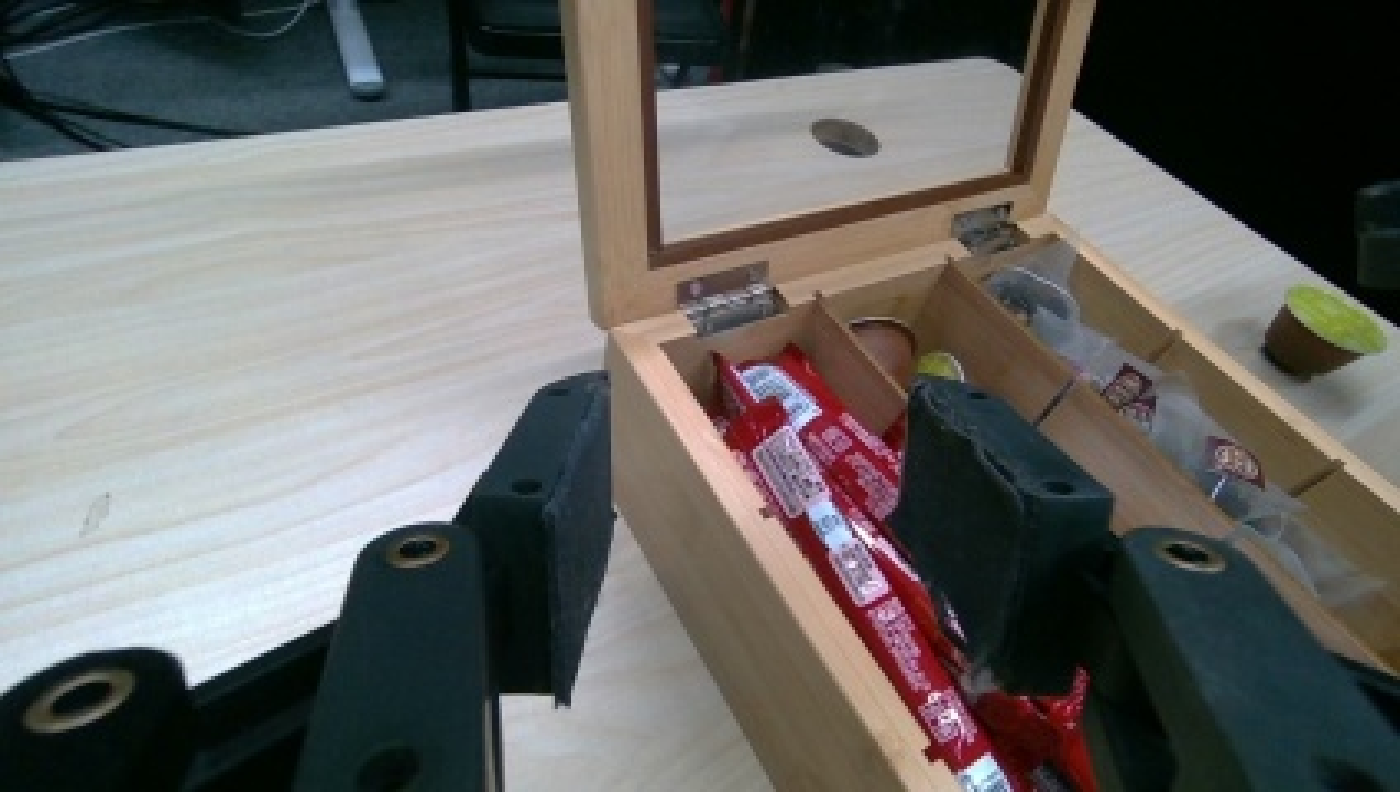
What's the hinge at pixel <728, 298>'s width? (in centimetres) About 1.9 centimetres.
